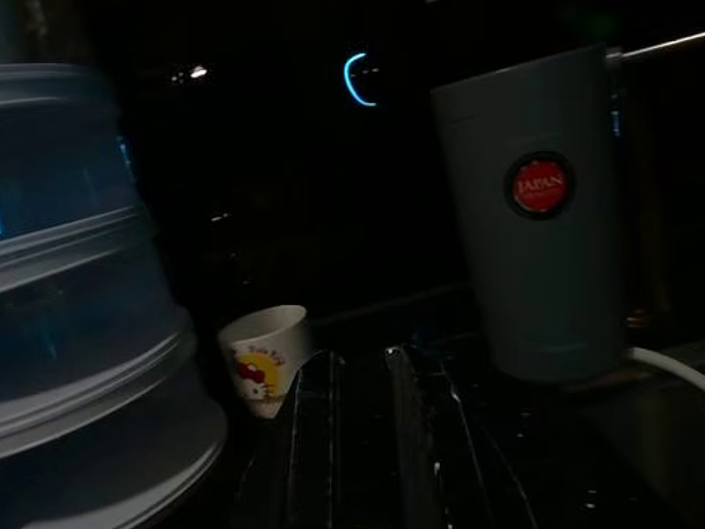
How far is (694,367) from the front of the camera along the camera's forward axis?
0.465 m

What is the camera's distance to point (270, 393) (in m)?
0.482

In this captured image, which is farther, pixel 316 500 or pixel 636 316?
pixel 636 316

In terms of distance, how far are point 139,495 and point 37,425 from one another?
0.325 ft

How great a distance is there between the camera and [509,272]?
42.7 centimetres

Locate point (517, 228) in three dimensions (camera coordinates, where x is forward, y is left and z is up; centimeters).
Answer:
(40.9, -11.9, 2.5)

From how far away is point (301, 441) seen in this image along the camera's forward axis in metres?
0.075

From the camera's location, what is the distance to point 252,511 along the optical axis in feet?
0.222

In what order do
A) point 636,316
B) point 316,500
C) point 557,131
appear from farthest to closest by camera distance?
point 636,316 > point 557,131 > point 316,500

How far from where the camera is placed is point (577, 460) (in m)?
0.352

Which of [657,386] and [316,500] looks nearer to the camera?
[316,500]

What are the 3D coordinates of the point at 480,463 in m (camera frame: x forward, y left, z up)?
(0.072, -0.017, -0.026)

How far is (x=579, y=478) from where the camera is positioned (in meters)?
0.336

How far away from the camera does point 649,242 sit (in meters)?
0.476

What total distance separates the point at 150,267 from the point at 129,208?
92mm

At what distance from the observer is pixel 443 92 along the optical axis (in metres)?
0.412

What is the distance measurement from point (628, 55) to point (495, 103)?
0.320ft

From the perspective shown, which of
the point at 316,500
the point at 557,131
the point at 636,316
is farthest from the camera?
the point at 636,316

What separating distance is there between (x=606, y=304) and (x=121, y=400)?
359 millimetres

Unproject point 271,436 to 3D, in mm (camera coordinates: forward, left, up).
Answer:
(78, 12, -25)

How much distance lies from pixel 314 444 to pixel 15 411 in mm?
348

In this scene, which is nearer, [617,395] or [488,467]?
[488,467]

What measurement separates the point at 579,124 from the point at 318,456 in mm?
373
